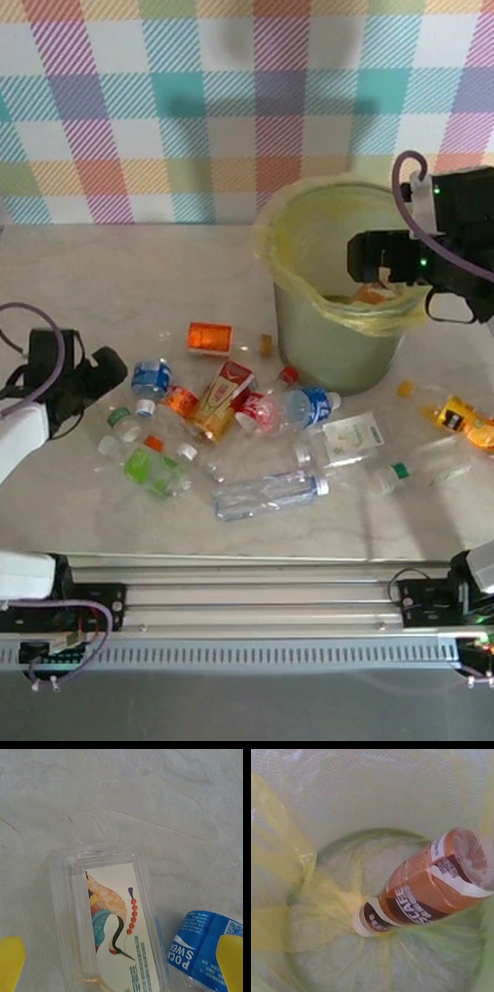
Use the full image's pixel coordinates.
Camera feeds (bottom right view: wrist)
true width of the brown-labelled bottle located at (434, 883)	5.5 cm.
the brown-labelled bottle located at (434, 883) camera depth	29.7 cm.
